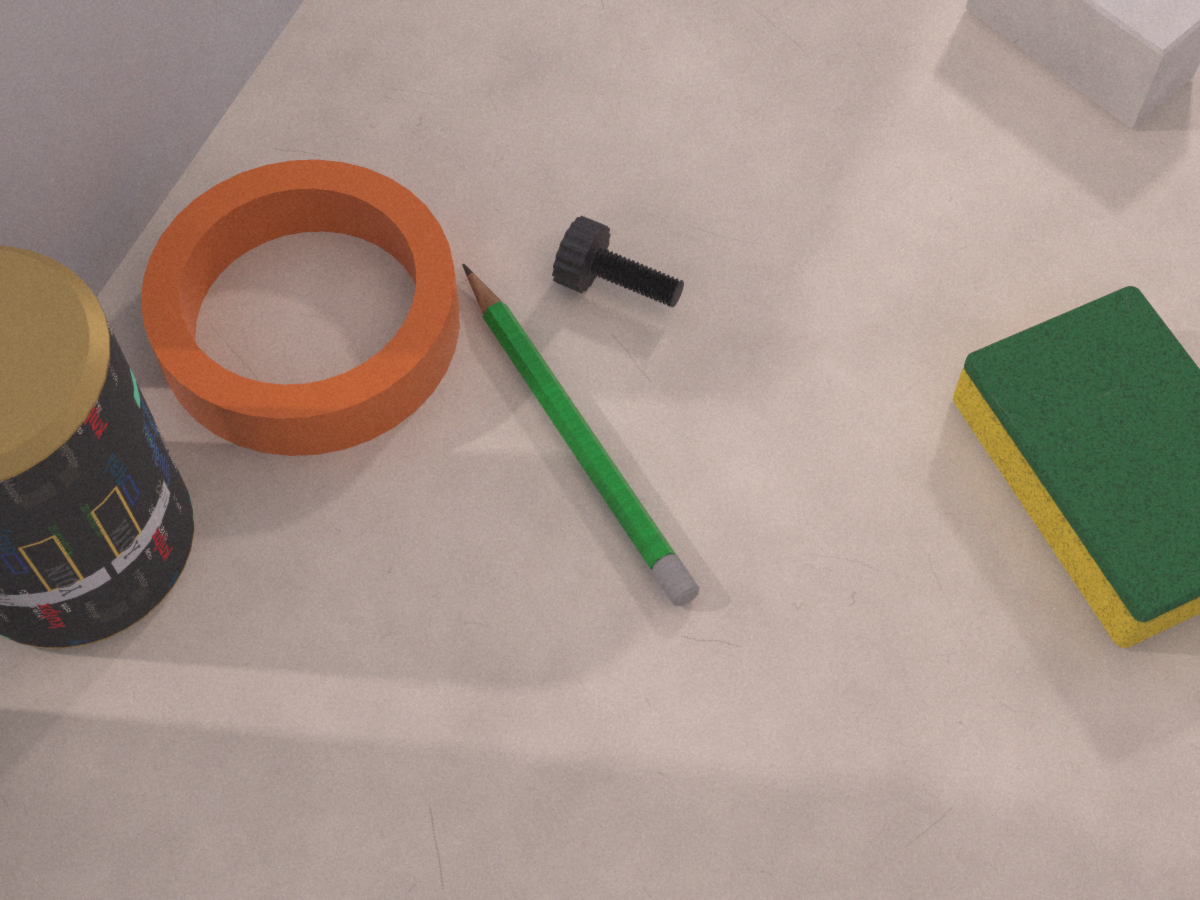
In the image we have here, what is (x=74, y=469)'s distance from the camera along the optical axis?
430 millimetres

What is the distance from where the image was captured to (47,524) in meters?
0.439

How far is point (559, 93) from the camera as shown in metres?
0.609

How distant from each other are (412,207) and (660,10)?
5.52 inches

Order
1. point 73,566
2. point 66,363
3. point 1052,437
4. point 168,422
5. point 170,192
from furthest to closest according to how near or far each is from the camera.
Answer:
1. point 170,192
2. point 168,422
3. point 1052,437
4. point 73,566
5. point 66,363

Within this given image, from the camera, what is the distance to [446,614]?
0.511m

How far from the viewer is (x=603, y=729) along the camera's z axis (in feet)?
1.617

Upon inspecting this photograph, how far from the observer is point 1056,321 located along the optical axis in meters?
0.529

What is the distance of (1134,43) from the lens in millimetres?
572

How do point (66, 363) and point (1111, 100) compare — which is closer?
point (66, 363)

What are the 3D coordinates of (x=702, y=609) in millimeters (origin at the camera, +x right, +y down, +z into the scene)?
(31, 49, 511)

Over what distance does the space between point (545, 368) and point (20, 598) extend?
17.5cm

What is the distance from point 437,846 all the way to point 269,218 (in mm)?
222

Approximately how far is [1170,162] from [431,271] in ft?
0.868

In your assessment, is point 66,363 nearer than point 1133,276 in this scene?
Yes

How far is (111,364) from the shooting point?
0.432 metres

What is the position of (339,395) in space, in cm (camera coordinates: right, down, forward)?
(-8.1, -1.7, 52.0)
